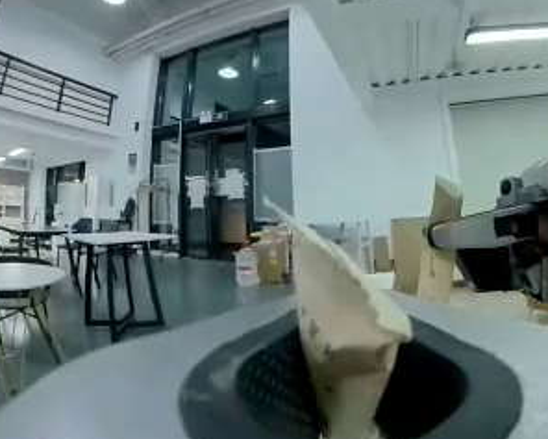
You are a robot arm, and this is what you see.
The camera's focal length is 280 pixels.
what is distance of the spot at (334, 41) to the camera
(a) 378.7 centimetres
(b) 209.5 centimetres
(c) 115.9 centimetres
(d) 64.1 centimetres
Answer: (b)
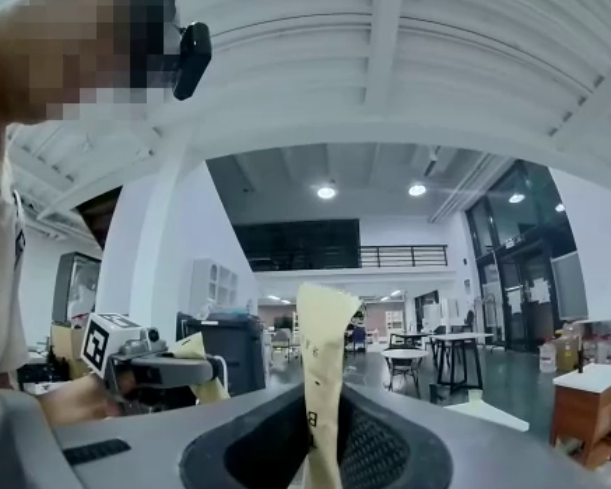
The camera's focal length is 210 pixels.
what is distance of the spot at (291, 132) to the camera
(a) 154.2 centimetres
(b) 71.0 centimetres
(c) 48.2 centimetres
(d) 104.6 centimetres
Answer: (a)
